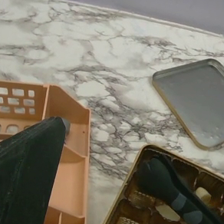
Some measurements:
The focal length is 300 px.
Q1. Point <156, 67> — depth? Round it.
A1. 24 in.

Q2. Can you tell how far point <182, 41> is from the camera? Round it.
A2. 27 in.

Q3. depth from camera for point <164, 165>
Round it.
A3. 14 in.

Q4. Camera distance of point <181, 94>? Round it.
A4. 23 in.

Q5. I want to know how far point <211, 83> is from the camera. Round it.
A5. 24 in.

